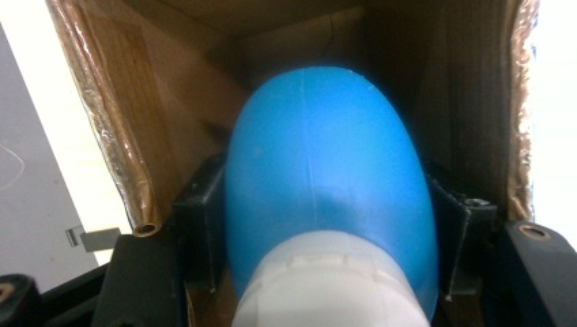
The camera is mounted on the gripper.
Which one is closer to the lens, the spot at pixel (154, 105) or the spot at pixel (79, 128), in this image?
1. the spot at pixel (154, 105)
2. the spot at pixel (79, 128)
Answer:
1.
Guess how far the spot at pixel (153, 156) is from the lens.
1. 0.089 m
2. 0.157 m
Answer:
1.
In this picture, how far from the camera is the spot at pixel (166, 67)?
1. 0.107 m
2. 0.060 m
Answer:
1.
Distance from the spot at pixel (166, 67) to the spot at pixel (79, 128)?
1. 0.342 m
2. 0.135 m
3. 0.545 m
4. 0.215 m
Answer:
4.
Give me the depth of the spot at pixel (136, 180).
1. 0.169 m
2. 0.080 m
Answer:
2.
